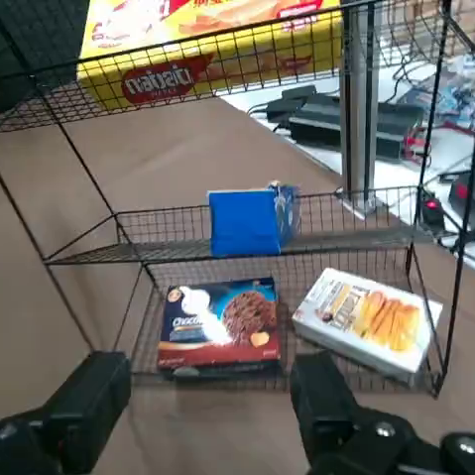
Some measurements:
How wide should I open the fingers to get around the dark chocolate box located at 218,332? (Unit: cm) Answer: 15.1 centimeters
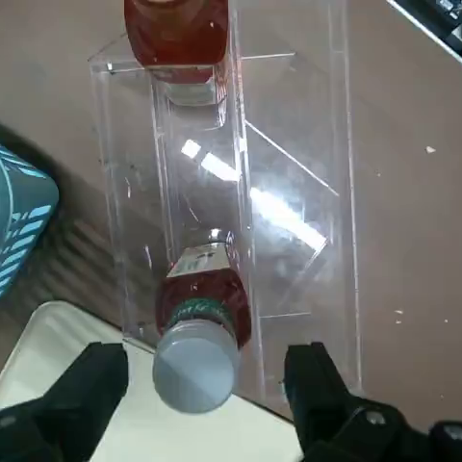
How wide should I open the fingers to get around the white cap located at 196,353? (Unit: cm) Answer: 3.7 centimeters
